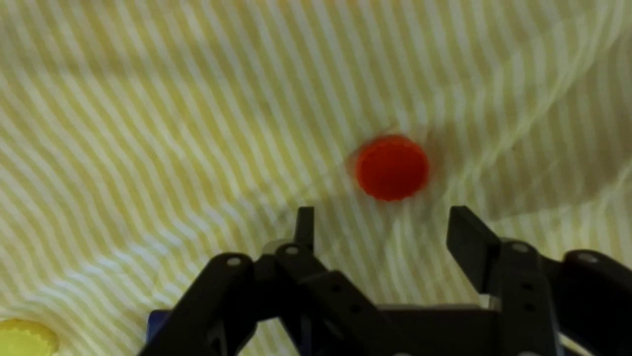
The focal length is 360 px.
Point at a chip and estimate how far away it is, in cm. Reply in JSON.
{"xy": [392, 168], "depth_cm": 15.8}
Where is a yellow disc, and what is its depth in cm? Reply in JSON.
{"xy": [24, 338], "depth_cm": 18.4}
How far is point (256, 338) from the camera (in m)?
0.192
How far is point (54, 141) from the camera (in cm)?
15.9
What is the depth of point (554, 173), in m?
0.163
